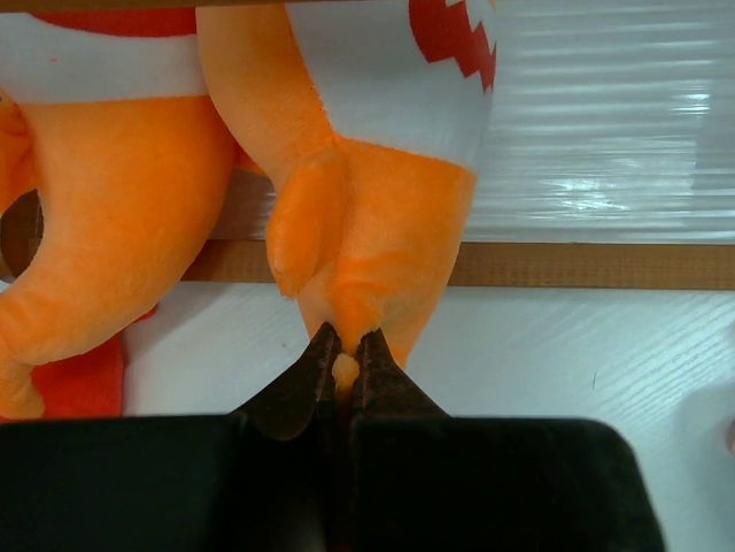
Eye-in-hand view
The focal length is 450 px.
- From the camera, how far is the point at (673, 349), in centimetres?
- around 21.2 cm
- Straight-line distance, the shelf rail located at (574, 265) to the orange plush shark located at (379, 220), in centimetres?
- around 11.0 cm
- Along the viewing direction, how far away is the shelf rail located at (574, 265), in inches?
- around 7.7 in
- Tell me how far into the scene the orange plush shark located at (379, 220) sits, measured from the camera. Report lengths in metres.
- around 0.130 m
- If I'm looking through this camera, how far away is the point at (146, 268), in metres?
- around 0.155 m
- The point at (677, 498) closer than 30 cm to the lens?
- yes
